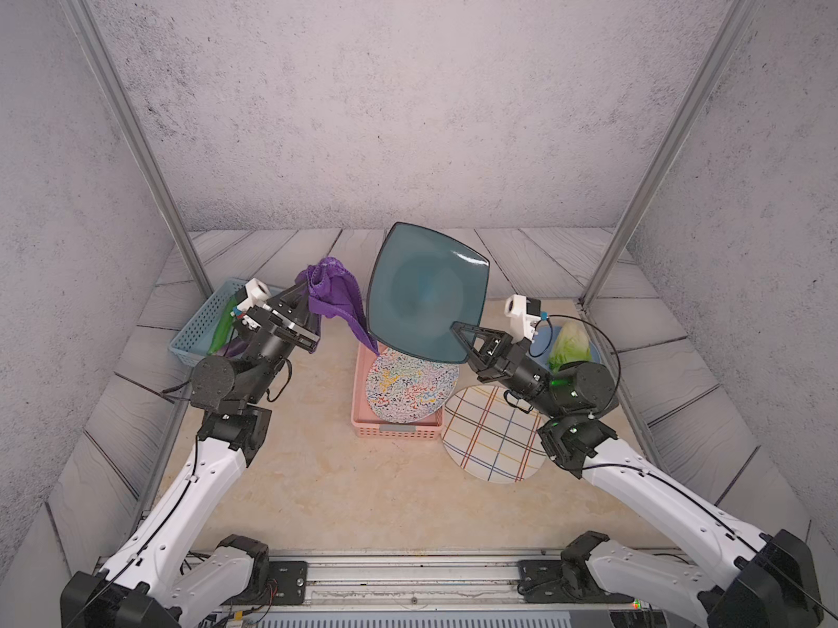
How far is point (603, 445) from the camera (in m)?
0.541
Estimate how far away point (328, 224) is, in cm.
107.6
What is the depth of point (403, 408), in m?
0.949
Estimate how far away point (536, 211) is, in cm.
104.4
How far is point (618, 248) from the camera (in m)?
1.094
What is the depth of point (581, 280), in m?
1.220
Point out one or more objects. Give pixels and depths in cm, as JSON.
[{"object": "pink perforated plastic basket", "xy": [365, 424], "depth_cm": 88.9}]
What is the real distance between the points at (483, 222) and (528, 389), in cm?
62.1
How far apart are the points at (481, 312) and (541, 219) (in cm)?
59.5
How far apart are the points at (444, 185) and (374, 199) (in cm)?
18.0
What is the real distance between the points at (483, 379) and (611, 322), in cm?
82.4
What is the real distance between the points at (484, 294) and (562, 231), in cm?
62.6
